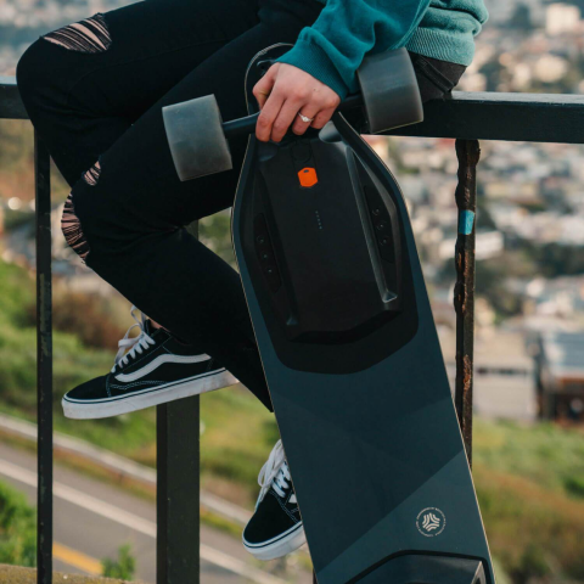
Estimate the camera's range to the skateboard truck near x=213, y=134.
I'd say 1.32 meters.

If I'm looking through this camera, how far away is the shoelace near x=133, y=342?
I'd say 1.62 meters.

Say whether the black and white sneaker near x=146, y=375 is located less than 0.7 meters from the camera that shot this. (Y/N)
N

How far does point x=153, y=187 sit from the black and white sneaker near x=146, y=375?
About 0.29 meters apart.

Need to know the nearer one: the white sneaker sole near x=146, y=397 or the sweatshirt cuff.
It's the sweatshirt cuff.

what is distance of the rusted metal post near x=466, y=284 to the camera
Roughly 1.49 meters.

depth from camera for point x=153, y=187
The depth is 1.39 meters.

